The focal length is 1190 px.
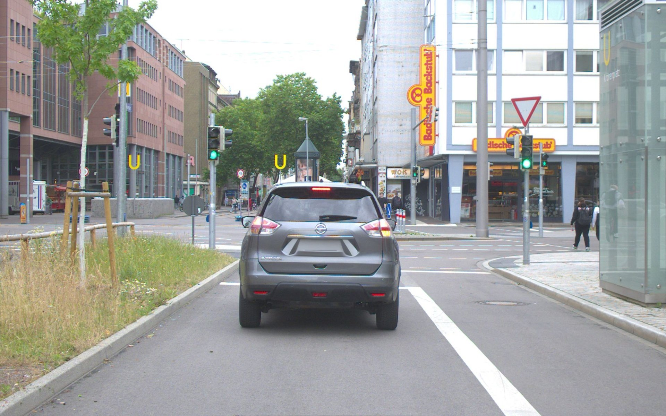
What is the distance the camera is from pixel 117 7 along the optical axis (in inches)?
621

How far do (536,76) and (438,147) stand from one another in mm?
8228

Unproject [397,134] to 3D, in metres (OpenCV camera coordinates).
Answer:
(4.45, -4.60, 79.07)

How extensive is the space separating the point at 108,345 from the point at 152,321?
228 centimetres

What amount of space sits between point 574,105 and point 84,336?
56009mm

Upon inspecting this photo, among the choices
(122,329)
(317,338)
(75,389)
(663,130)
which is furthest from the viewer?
(663,130)

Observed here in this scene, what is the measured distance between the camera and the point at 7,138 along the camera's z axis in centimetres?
7254

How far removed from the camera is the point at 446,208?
7585cm

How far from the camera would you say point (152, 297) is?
16.1m

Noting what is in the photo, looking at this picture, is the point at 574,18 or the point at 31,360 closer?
the point at 31,360

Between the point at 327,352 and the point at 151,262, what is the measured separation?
799 cm

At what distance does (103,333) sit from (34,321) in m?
0.68

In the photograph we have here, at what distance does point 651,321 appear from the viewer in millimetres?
14581

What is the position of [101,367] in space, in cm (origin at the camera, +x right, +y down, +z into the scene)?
(-197, 139, 1019)

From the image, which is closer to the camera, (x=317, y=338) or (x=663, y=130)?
(x=317, y=338)

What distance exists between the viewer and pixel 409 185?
7958 centimetres

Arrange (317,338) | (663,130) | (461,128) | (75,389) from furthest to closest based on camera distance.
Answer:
(461,128) → (663,130) → (317,338) → (75,389)

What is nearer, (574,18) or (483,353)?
(483,353)

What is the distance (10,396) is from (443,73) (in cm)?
5998

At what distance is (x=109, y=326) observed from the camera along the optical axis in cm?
1183

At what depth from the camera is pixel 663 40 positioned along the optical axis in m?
15.7

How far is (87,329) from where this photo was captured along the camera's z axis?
38.6 feet

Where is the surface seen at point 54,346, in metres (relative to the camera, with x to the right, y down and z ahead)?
(-2.49, 1.28, 10.72)
